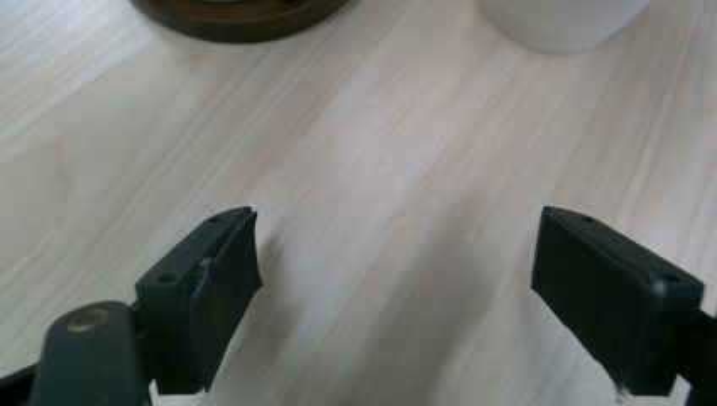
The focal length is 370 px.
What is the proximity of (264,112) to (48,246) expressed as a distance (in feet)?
0.253

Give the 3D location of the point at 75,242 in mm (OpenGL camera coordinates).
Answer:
(-85, -12, -109)

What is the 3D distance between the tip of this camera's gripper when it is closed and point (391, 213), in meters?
0.007

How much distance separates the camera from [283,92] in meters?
0.131

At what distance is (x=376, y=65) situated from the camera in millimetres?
137

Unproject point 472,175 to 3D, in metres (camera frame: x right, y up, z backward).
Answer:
(0.040, 0.009, -0.125)

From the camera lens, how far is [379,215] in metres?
0.118

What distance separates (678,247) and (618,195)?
2.5 centimetres

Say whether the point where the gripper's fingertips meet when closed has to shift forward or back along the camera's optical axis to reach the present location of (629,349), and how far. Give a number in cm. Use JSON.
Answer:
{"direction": "back", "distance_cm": 4.6}

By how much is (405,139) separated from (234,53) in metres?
0.071

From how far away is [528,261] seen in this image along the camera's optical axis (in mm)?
116

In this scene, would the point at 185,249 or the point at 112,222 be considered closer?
the point at 185,249

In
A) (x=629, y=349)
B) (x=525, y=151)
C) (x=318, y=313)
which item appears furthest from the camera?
(x=525, y=151)

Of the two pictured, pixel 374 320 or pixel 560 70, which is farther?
pixel 560 70

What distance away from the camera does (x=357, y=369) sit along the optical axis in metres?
0.102

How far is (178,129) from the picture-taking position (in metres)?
0.124

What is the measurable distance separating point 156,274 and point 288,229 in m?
0.054

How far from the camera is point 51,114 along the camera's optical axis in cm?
12.3

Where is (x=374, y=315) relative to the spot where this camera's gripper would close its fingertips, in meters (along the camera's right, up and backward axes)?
(-0.006, -0.027, 0.005)

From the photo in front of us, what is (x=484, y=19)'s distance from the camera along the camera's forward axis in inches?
5.85

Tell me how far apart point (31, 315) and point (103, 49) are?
93mm

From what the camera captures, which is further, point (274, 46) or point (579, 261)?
point (274, 46)

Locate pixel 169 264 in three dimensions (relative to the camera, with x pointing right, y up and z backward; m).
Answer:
(-0.034, -0.011, -0.067)

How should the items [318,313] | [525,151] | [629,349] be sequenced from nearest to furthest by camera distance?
[629,349], [318,313], [525,151]

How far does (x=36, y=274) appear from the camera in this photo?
10.6 centimetres

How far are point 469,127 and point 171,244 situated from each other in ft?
0.349

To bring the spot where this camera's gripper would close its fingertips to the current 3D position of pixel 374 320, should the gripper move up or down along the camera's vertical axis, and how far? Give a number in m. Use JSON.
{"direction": "down", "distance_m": 0.028}
